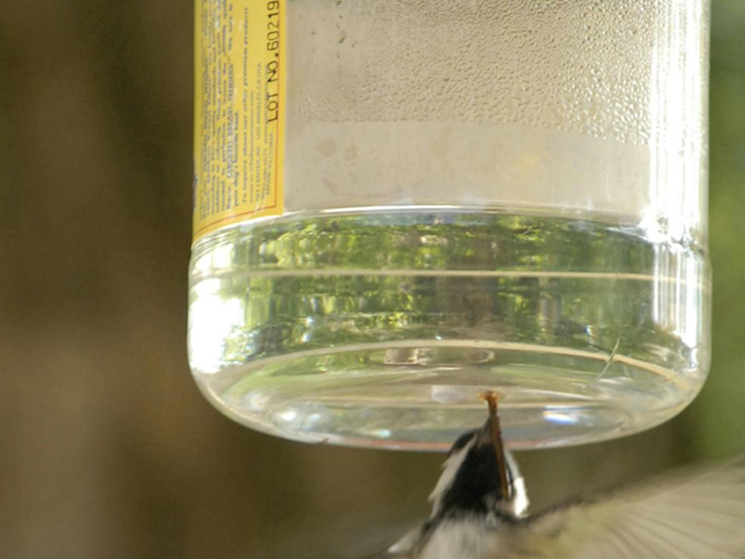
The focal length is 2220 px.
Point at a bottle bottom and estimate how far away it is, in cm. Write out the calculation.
Location: (446, 327)
Endpoints: (190, 323), (703, 331)
Size in the image = sqrt((703 - 190)^2 + (331 - 323)^2) = 513 px
Actual size ≈ 11.6 cm
Distance from the camera = focal length * actual size / size in the image = 2220 * 11.6 / 513 = 50.2 cm
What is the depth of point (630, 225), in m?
0.504
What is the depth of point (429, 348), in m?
0.487
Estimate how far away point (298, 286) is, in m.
0.503
